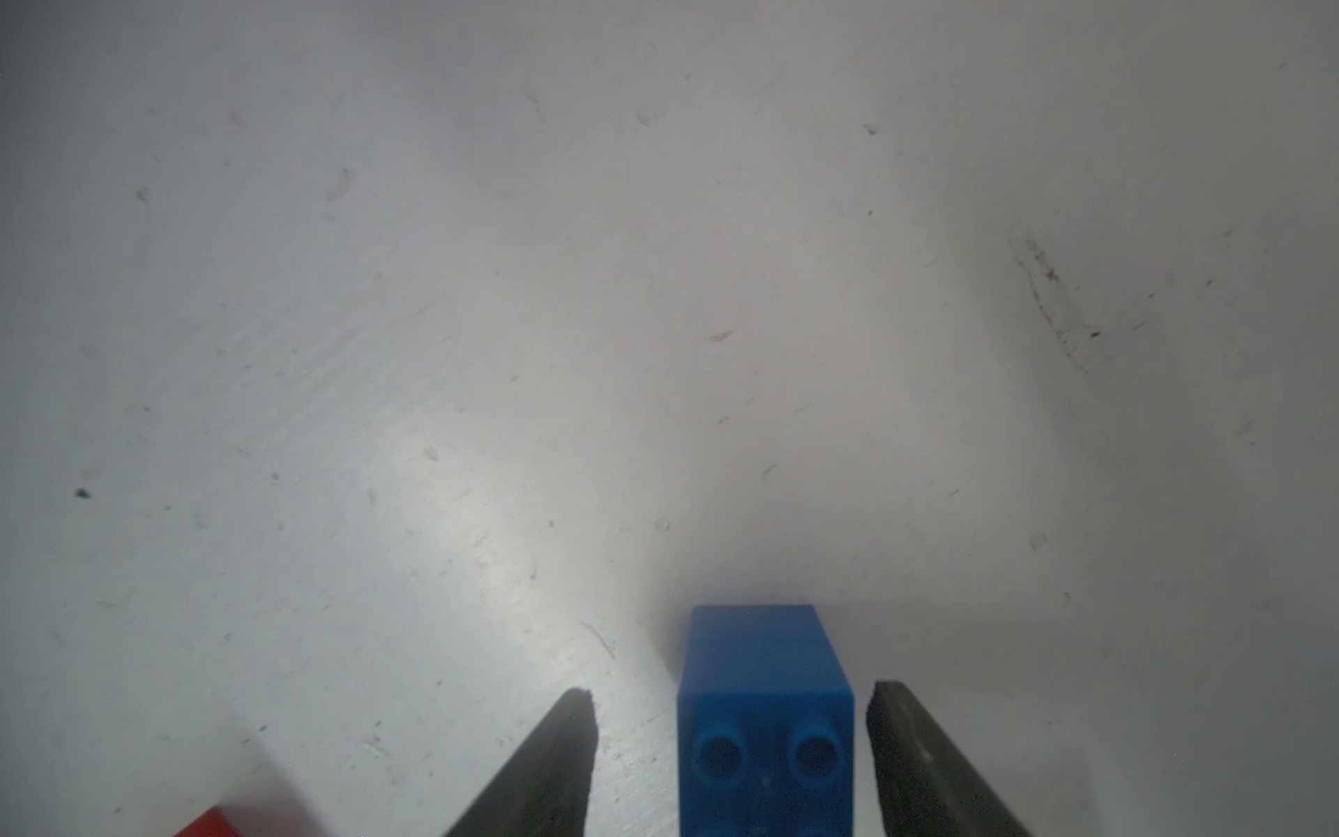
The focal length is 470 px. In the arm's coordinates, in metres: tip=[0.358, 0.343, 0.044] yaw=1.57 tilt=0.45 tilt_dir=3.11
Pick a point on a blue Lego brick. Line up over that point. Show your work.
Blue Lego brick: at (764, 725)
Spot straight below the gripper: (706, 699)
Gap right in the image ≈ 0.010 m
Gap up in the image ≈ 0.002 m
Image right, in the arm's axes = (cos(yaw), sin(yaw)) = (cos(1.57), sin(1.57)) = (0.001, 1.000)
Image up, in the arm's axes = (-sin(yaw), cos(yaw)) = (-1.000, 0.001)
Move = gap right × image right + gap up × image up = 0.010 × (0.001, 1.000) + 0.002 × (-1.000, 0.001) = (-0.002, 0.010) m
Target = tip + move = (0.358, 0.343) + (-0.002, 0.010) = (0.356, 0.353) m
Distance to move = √((-0.002)² + 0.010²) = 0.010 m
Lined up already (within 0.02 m)? 0.010 < 0.02, so yes
